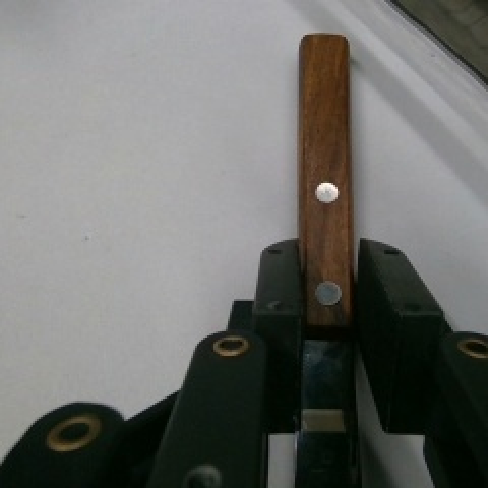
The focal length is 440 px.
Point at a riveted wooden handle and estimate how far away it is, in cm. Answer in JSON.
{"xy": [324, 51], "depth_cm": 12.2}
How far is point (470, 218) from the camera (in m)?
0.120
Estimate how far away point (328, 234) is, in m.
0.091
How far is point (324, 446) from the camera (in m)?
0.075
